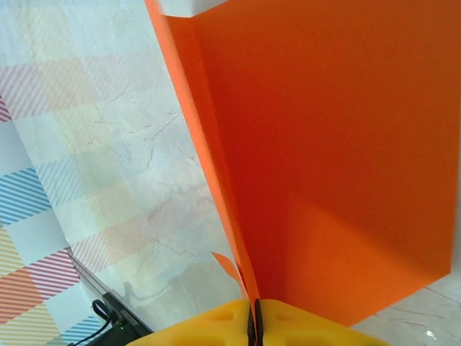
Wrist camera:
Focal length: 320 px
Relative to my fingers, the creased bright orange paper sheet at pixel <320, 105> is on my right.
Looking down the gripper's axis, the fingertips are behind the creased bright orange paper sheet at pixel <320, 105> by 2.3 cm.
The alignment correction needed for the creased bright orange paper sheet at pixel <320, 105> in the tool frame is 1.8 cm to the right and 5.6 cm up.
